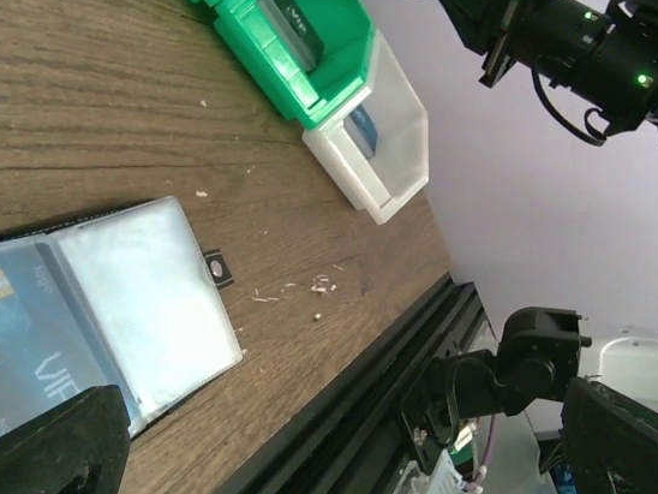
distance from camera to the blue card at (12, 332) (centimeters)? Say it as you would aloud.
Eighteen centimetres

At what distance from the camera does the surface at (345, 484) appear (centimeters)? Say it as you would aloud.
Thirty-three centimetres

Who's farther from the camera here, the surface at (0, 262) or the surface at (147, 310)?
The surface at (147, 310)

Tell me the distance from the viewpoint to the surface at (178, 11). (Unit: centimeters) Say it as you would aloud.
Thirty-six centimetres

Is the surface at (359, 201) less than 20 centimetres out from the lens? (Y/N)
N

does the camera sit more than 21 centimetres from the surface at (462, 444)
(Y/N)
Y

